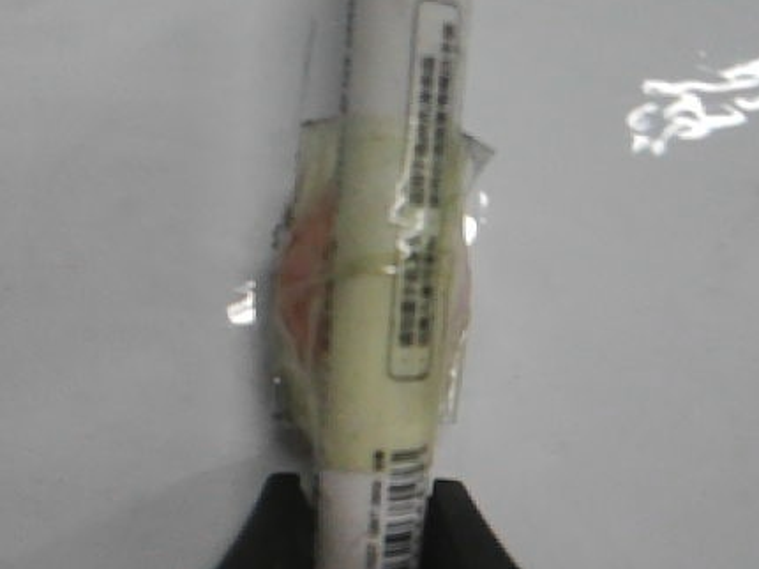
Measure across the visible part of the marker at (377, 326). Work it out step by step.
Actual size ≈ 1.4 cm
Opposite edges: (328, 323), (448, 332)
Size in pixels = √((448 - 328)² + (332 - 323)²) = 120 px
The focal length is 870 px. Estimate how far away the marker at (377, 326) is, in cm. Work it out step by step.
Depth = focal length × actual size / size in pixels = 870 × 1.4 / 120 = 10.2 cm
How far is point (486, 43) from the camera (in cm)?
13.6
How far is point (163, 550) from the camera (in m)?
0.127
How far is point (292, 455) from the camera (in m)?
0.131
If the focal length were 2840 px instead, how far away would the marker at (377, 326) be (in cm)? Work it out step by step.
Depth = focal length × actual size / size in pixels = 2840 × 1.4 / 120 = 33.1 cm
